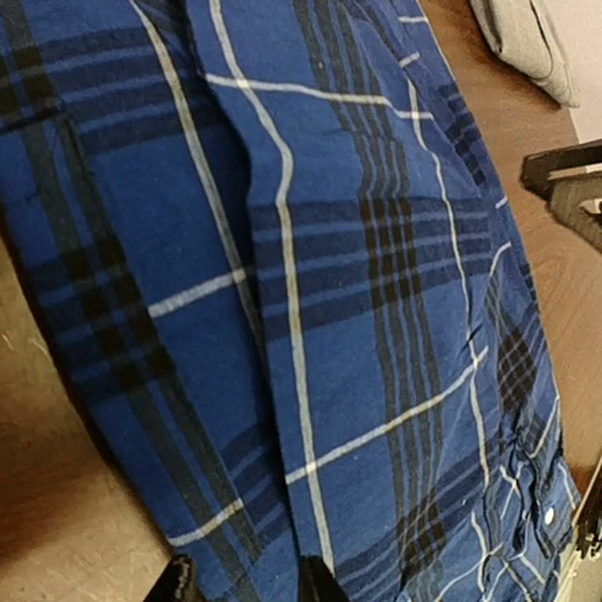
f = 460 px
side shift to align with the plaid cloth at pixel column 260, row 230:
right: 3 millimeters
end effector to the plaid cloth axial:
62 millimeters
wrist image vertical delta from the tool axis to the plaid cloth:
up: 63 millimeters
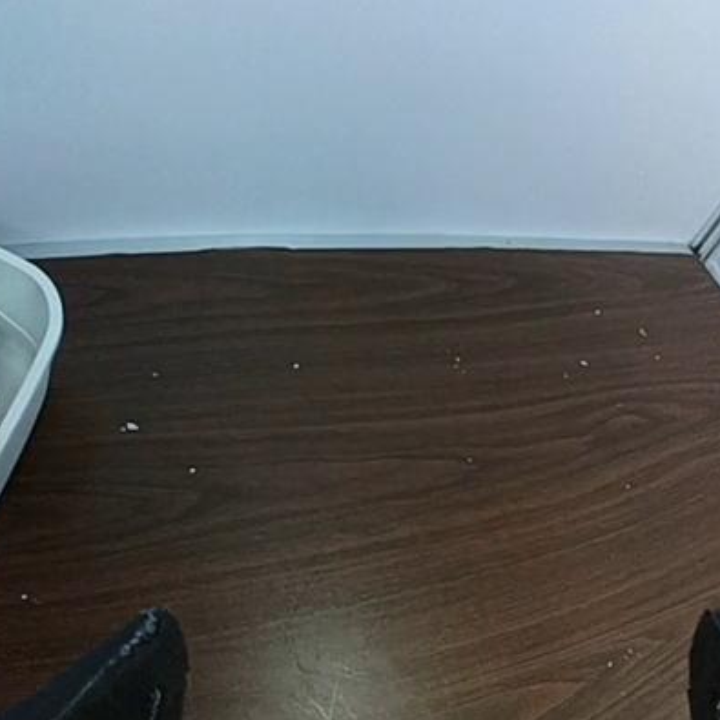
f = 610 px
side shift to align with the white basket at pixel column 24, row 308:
left: 286 millimeters
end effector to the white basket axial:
270 millimeters
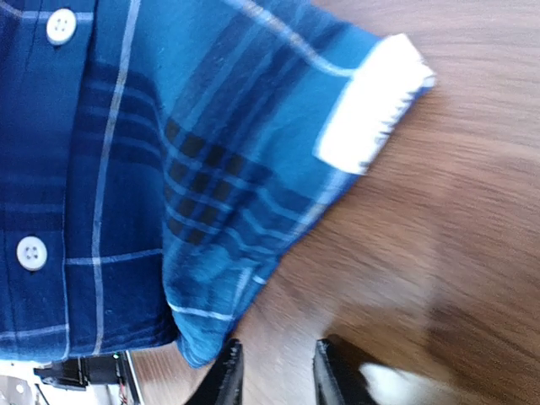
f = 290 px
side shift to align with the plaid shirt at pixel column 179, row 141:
left: 34 millimeters
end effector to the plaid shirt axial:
31 millimeters
